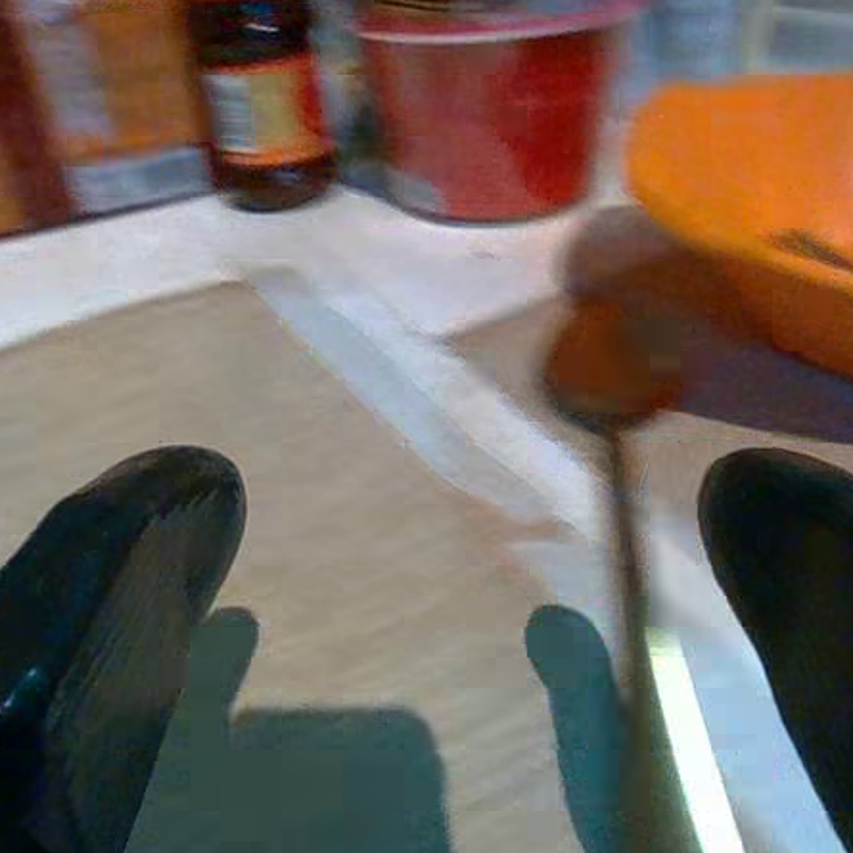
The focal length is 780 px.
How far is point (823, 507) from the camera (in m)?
0.078
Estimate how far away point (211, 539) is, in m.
0.093
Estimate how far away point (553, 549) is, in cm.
19.5
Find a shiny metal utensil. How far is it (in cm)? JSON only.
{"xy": [623, 393], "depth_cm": 23.8}
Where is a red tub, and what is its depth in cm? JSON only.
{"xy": [487, 94], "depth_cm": 32.8}
